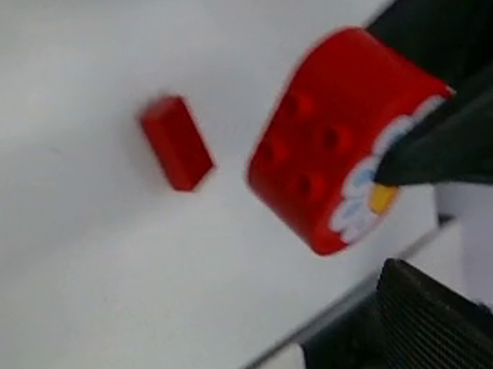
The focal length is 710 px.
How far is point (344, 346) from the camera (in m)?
0.694
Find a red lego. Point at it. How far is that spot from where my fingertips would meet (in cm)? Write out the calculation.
Where the fingertips would meet: at (170, 267), depth ≈ 14.9 cm
Red lego: at (353, 97), depth ≈ 19.1 cm
Ahead = object depth − fingertip depth = 19.1 − 14.9 = 4.2 cm
Right of the fingertips ≈ 4.7 cm
Down from the fingertips ≈ -4.1 cm
Straight-line distance = √(ahead² + right² + down²) = √(4.2² + 4.7² + (-4.1)²) = 7.5 cm
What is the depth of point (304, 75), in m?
0.199
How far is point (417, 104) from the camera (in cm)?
19.1
